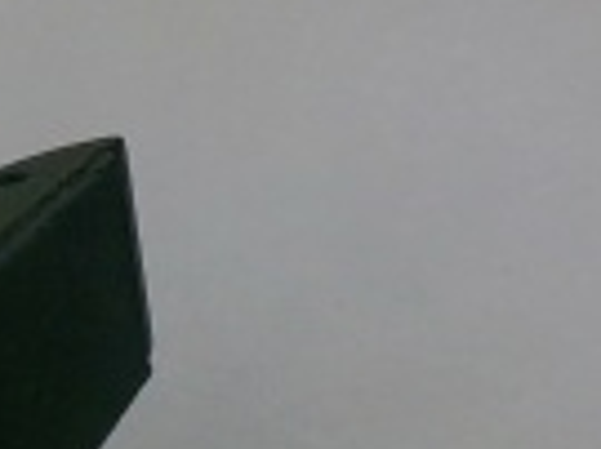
Am I right that the spot at pixel [536, 260] is closer to the camera than the spot at pixel [20, 380], or not?
=> No.
Am I right that the spot at pixel [353, 251] is closer to the camera than the spot at pixel [420, 42], or not?
=> Yes.
distance from camera to the spot at pixel [527, 295]? A rough figure will do.
=> About 189 mm.
Measure the spot at pixel [420, 42] to the spot at pixel [353, 251], straight line. A rough figure will do.
=> About 85 mm.
